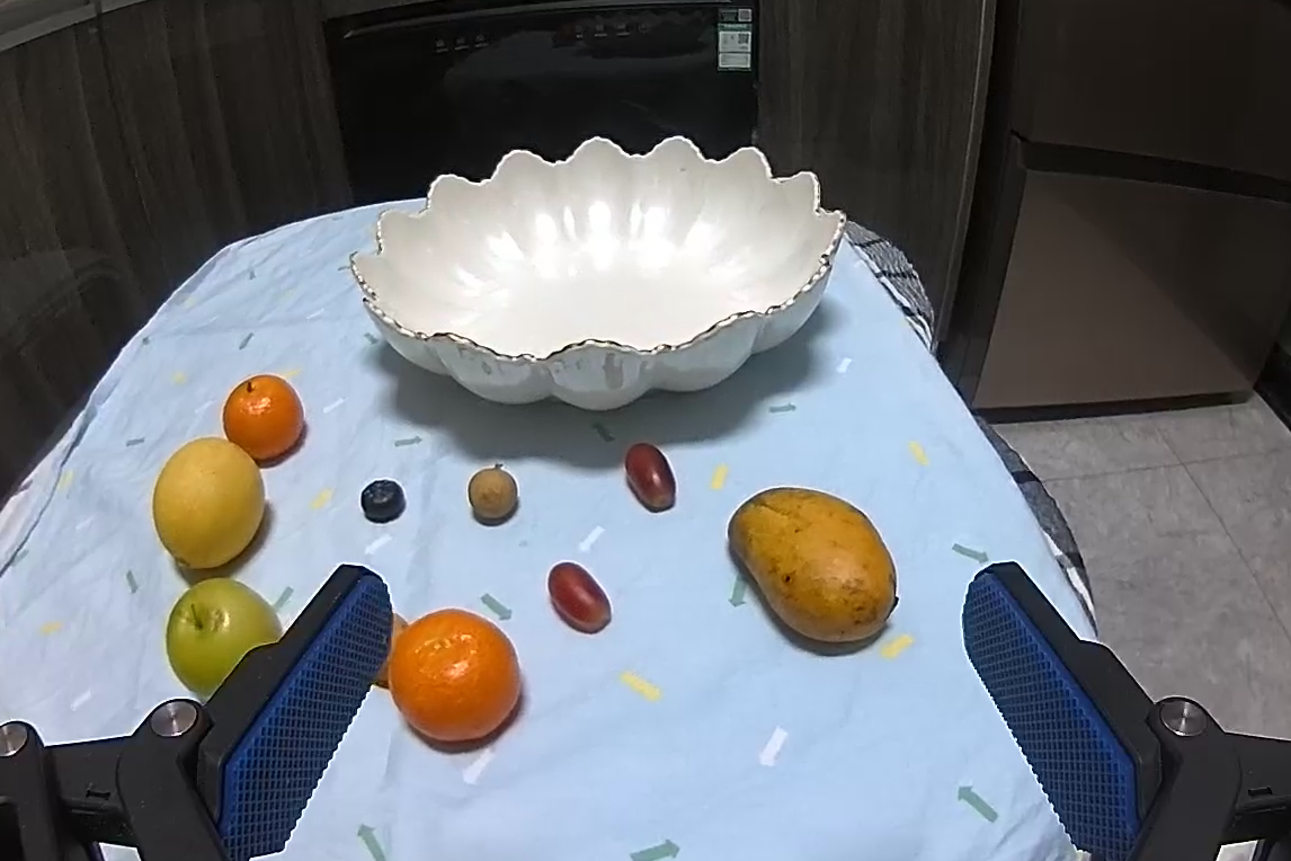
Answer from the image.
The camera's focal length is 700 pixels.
<question>Quick one: tapping the green apple to move it farther from the speckled yellow-orange mango. right or left side, as seen in the image?</question>
<answer>Right.</answer>
<question>If the image is turned a quarter turn counterclockwise, does the speckled yellow-orange mango end up lower or higher than the green apple?</question>
<answer>Higher.</answer>
